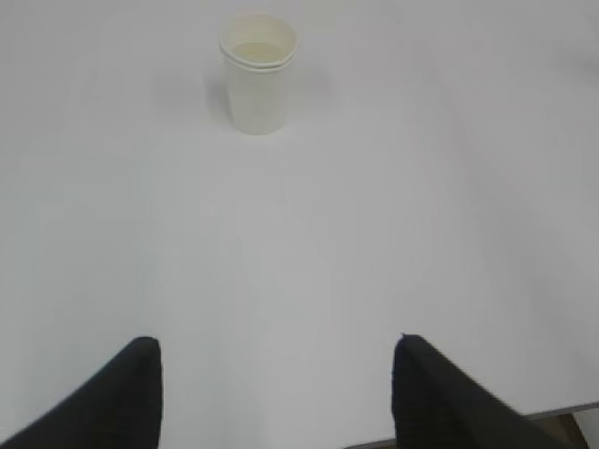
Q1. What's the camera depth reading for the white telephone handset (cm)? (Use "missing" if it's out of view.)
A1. missing

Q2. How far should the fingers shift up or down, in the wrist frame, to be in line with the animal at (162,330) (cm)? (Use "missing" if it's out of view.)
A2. missing

Q3. what in-plane offset gets the end effector aligned with the cup at (258,72) in the wrist cam view
I need it in cm. (Use "missing" if it's out of view.)
A3. Left: 1.3 cm, up: 4.4 cm

